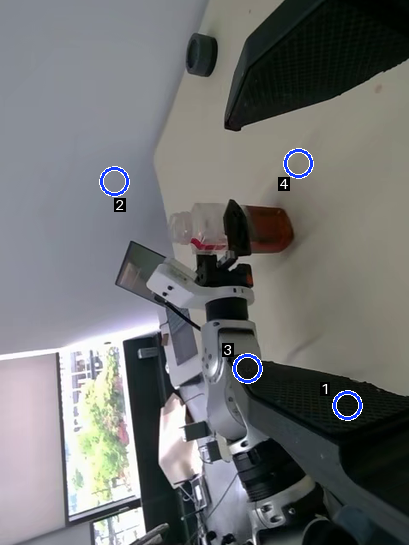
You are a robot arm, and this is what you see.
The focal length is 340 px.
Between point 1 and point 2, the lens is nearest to point 1.
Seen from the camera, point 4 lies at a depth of 41.7 cm.
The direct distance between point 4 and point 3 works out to 37.9 cm.
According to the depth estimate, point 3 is 8.9 cm from the camera.
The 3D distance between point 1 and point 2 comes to 96.5 cm.
